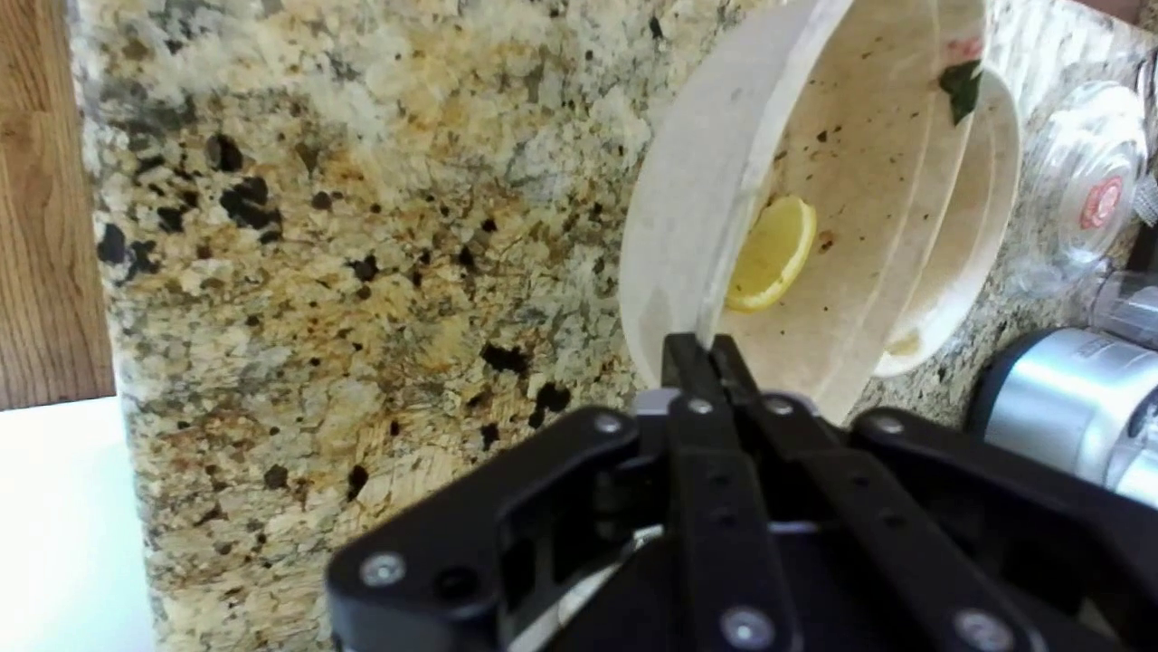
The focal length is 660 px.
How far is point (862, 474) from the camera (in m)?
0.10
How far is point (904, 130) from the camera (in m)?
0.26
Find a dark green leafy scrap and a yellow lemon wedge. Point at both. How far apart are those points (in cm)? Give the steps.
Dark green leafy scrap: pixel (963, 75), depth ≈ 23.8 cm
Yellow lemon wedge: pixel (778, 245), depth ≈ 27.3 cm
Difference in the image plane ≈ 8.0 cm
Depth difference = 27.3 - 23.8 = 3.5 cm
Straight-line distance = √(difference in the image plane² + depth difference²) = √(8.0² + 3.5²) = 8.7 cm
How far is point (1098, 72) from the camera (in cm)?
60.3
